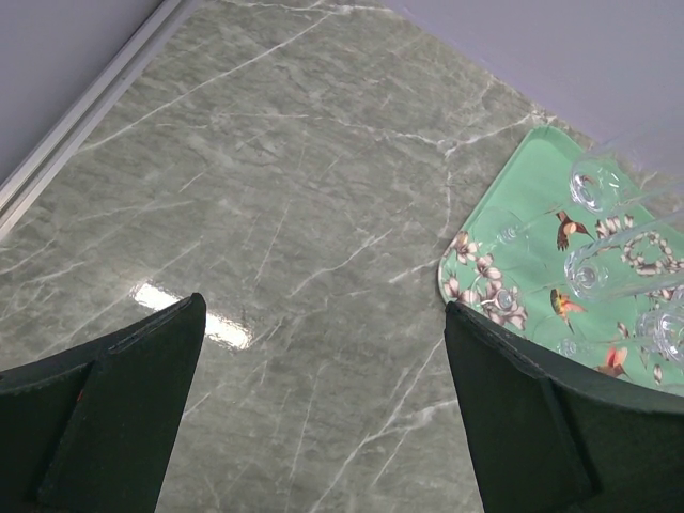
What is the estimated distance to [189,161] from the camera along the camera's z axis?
39.2 centimetres

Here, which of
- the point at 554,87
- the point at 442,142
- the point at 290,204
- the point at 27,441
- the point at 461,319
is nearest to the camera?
the point at 27,441

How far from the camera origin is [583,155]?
54.4 centimetres

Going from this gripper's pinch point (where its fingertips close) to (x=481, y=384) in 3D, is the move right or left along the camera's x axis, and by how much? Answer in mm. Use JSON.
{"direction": "right", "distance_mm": 43}

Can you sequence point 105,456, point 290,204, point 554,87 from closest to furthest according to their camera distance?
point 105,456
point 290,204
point 554,87

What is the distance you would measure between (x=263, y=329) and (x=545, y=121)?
0.47m

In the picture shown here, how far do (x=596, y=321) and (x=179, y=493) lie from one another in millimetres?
467

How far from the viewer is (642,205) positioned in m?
0.57

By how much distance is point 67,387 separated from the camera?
0.08m

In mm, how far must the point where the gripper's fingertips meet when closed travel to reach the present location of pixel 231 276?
243

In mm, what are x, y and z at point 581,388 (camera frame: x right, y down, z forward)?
(43, 23, 74)

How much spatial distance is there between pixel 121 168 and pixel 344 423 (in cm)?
30.2

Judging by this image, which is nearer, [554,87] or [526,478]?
[526,478]

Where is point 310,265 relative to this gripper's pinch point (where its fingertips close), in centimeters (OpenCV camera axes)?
(-2.3, -1.2, 25.1)

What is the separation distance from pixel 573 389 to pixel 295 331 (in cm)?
32.0

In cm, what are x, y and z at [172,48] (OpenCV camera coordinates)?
(-17.0, -21.4, 42.0)

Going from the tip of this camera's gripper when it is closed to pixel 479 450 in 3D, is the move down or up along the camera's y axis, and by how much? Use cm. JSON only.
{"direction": "down", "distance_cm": 3.4}

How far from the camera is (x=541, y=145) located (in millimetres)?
542

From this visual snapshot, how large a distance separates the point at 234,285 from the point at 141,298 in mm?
77

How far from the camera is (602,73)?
505mm

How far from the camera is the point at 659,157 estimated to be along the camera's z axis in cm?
57.2

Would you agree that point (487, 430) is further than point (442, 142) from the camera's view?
No

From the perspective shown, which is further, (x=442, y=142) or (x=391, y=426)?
(x=442, y=142)

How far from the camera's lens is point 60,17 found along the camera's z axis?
0.34 meters

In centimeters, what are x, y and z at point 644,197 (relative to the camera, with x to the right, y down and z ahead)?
(42.9, -8.7, 58.3)

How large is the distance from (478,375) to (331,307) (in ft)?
0.94

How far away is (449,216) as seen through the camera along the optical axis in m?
0.47
